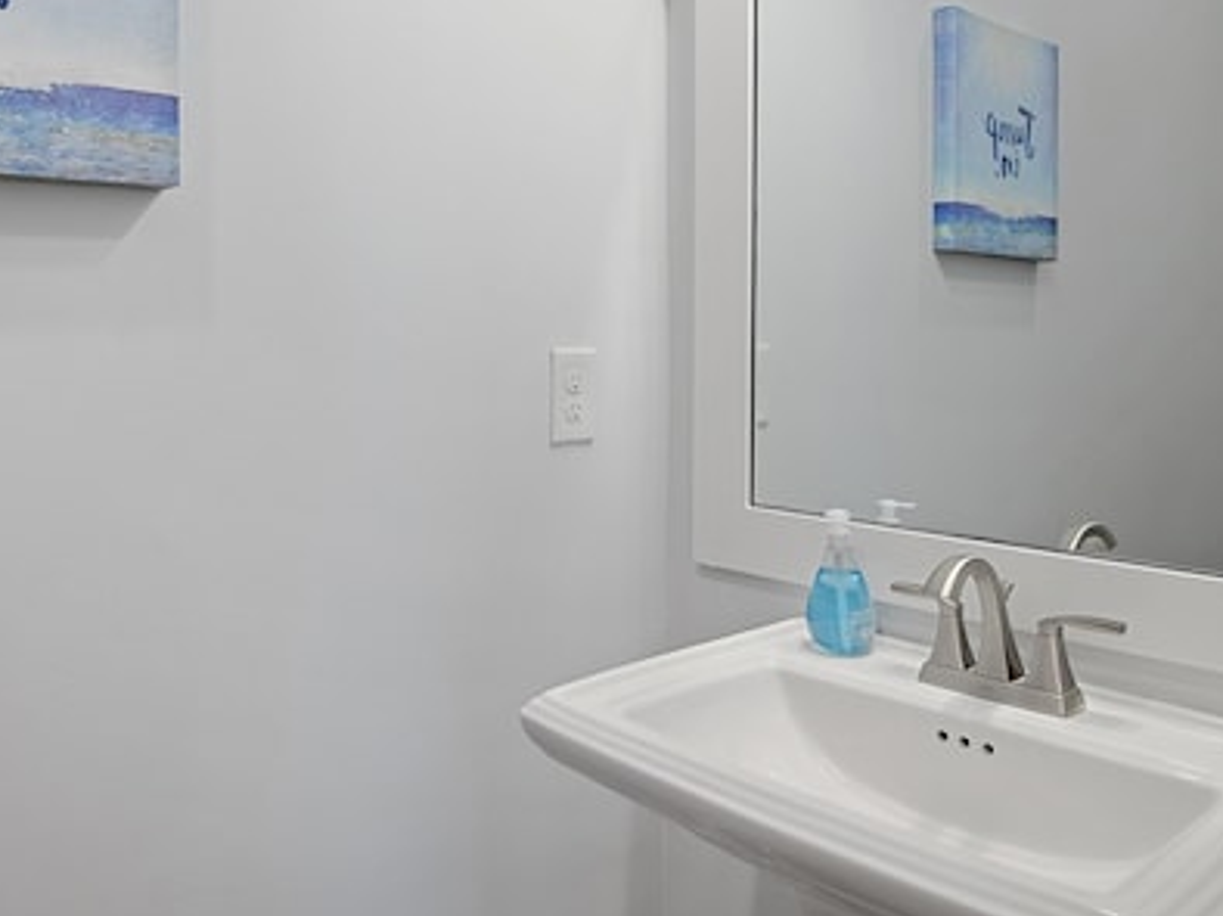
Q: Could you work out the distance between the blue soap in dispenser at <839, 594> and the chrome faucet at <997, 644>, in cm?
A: Looks like 17 centimeters.
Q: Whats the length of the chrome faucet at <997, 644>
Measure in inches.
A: Roughly 8 inches.
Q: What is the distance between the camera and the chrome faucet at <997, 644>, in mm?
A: 1321 millimeters.
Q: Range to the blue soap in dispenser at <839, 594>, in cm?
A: The blue soap in dispenser at <839, 594> sits about 145 centimeters away.
